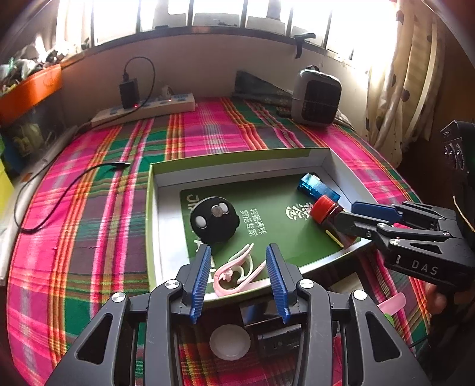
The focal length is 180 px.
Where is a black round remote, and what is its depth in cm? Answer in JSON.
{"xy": [214, 220], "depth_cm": 15.7}
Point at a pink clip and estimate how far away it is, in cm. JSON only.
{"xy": [234, 273], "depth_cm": 13.3}
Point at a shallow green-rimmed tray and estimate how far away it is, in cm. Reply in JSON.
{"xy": [151, 226], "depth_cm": 14.1}
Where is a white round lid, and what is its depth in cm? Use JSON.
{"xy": [230, 341], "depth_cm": 9.5}
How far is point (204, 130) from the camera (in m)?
0.303
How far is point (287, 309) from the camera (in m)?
0.067
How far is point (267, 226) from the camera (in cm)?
18.0
